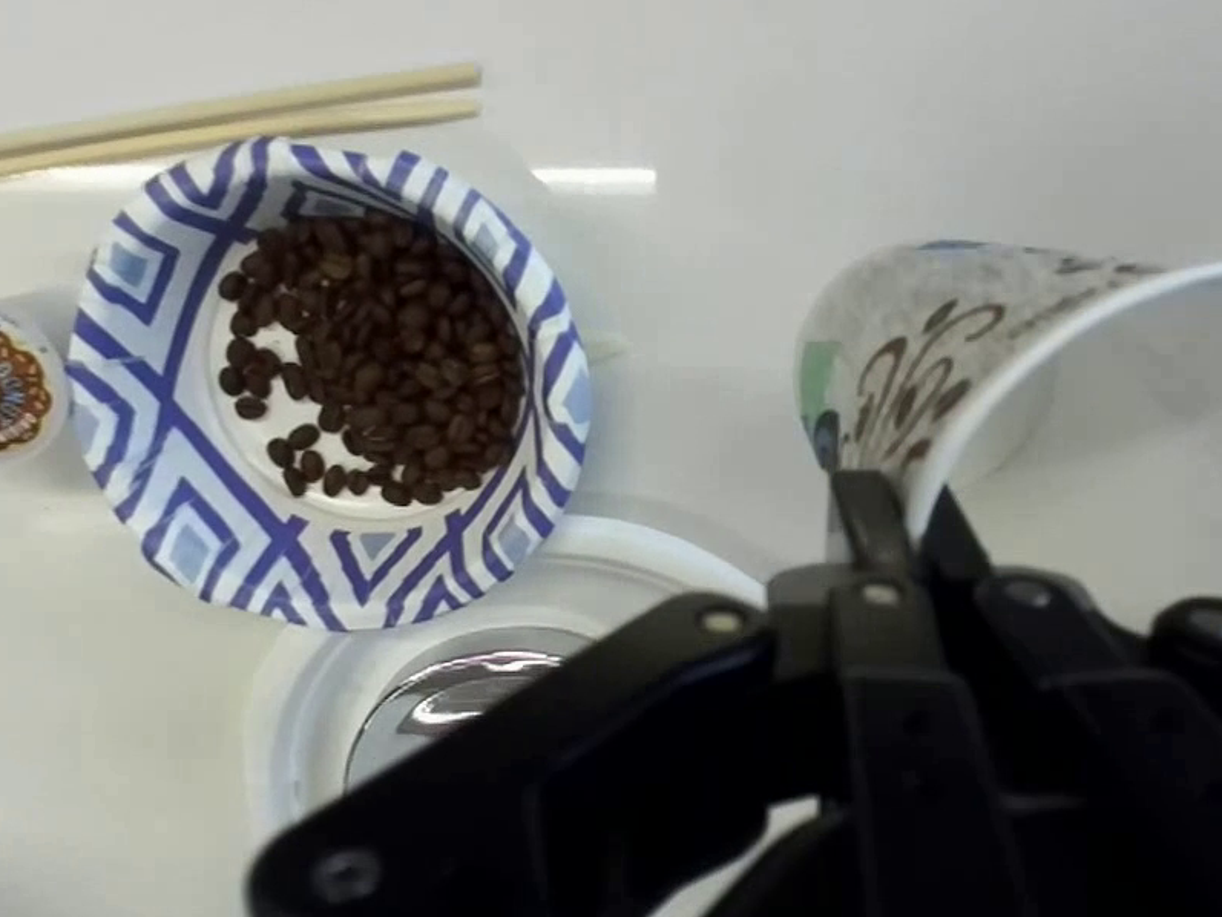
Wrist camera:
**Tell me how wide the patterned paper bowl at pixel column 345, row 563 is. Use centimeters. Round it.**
roughly 15 centimeters

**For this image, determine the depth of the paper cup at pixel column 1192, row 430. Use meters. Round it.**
Around 0.21 meters.

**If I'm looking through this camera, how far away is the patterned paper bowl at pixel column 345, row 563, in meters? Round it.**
Close to 0.36 meters.

